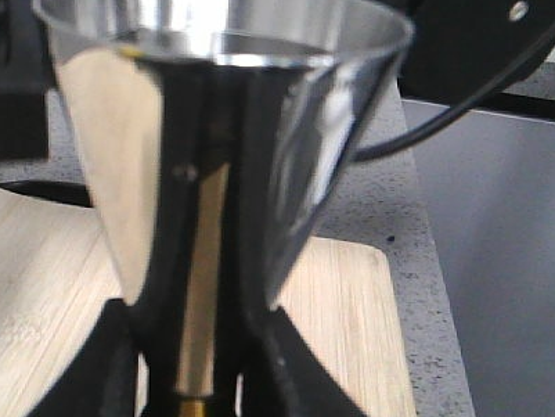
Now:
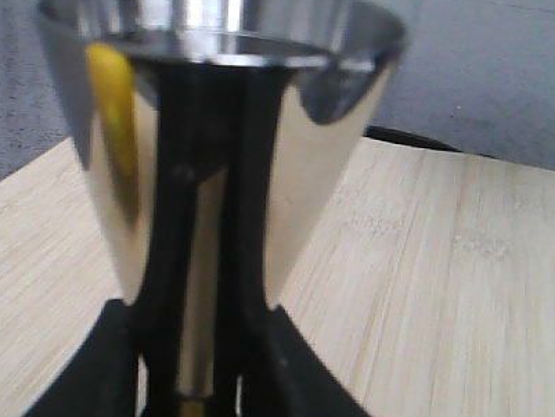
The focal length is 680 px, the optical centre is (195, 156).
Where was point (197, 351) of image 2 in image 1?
moved
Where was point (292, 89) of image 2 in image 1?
moved
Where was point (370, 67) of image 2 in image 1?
moved
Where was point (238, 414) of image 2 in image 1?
moved
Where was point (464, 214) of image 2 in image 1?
hidden
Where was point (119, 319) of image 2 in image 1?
on the gripper
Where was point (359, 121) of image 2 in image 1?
moved
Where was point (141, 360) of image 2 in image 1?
moved
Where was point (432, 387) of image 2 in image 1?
out of view
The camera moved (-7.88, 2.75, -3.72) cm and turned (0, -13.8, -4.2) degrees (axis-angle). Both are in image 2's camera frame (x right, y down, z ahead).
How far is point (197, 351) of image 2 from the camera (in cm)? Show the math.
Match in image 1: it moved, so can't triangulate
Estimated depth ≈ 9.7 cm
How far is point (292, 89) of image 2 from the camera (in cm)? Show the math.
Match in image 1: it moved, so can't triangulate
Estimated depth ≈ 7.4 cm
